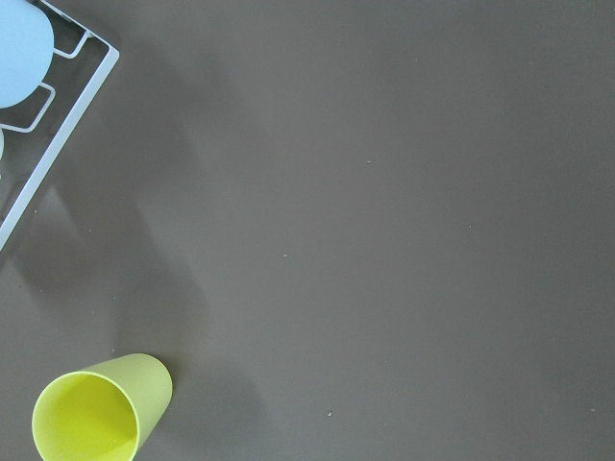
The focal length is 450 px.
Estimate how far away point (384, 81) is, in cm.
35.2
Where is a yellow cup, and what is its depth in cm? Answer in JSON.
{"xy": [97, 413], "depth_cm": 34.5}
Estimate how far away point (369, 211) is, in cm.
35.3
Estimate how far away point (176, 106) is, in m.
0.367
